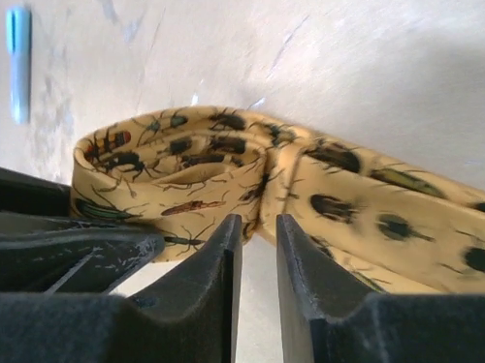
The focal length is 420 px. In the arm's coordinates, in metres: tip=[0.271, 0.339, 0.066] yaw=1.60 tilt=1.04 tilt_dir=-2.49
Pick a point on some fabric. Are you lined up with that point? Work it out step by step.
Fabric: pixel (181, 166)
Going straight down, the gripper lands at: (331, 206)
Offset right in the image ~ -0.063 m
Offset up in the image ~ 0.015 m
Image right, in the arm's axes = (cos(yaw), sin(yaw)) = (cos(1.60), sin(1.60)) = (-0.029, 1.000)
Image up, in the arm's axes = (-sin(yaw), cos(yaw)) = (-1.000, -0.029)
Move = offset right * image right + offset up * image up = -0.063 * (-0.029, 1.000) + 0.015 * (-1.000, -0.029) = (-0.013, -0.063) m
Goal = tip + move = (0.271, 0.339) + (-0.013, -0.063) = (0.258, 0.276) m
Distance to move = sqrt((-0.013)**2 + (-0.063)**2) = 0.064 m
Lined up (within 0.02 m)? 0.064 >= 0.02, so no
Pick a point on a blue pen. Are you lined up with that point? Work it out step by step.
Blue pen: pixel (19, 26)
Going straight down, the gripper lands at: (331, 206)
Offset right in the image ~ -0.370 m
Offset up in the image ~ 0.136 m
Image right, in the arm's axes = (cos(yaw), sin(yaw)) = (cos(1.60), sin(1.60)) = (-0.029, 1.000)
Image up, in the arm's axes = (-sin(yaw), cos(yaw)) = (-1.000, -0.029)
Move = offset right * image right + offset up * image up = -0.370 * (-0.029, 1.000) + 0.136 * (-1.000, -0.029) = (-0.125, -0.374) m
Goal = tip + move = (0.271, 0.339) + (-0.125, -0.374) = (0.146, -0.035) m
Distance to move = sqrt((-0.125)**2 + (-0.374)**2) = 0.394 m
Lined up (within 0.02 m)? 0.394 >= 0.02, so no
